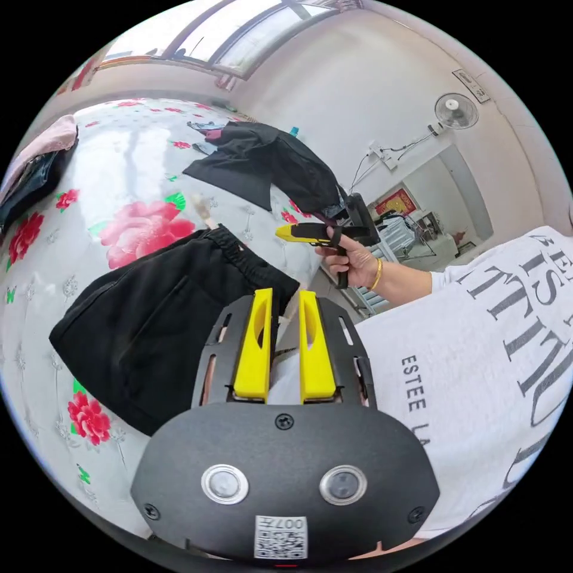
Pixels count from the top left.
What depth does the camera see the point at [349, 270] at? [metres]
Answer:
0.303 m
